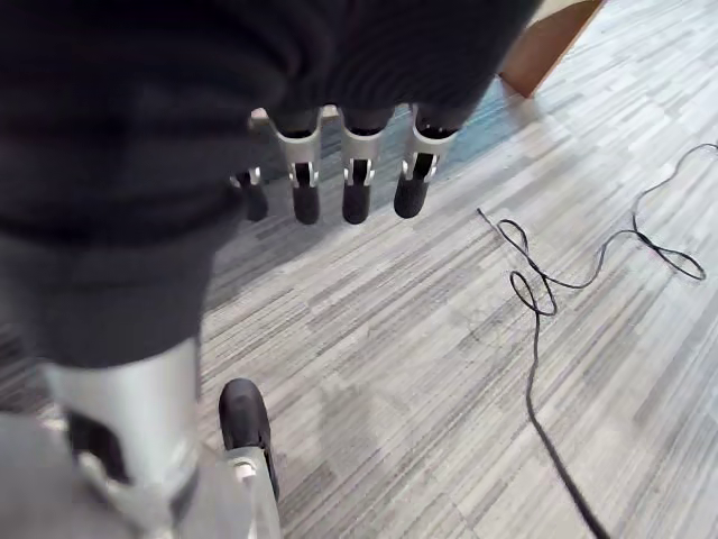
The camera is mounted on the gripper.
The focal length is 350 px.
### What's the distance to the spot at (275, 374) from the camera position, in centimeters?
About 59.2 centimeters

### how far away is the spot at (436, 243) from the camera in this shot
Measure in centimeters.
About 77.0 centimeters

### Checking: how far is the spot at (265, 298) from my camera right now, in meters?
About 0.640 meters

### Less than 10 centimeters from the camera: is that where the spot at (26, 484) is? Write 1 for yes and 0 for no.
0

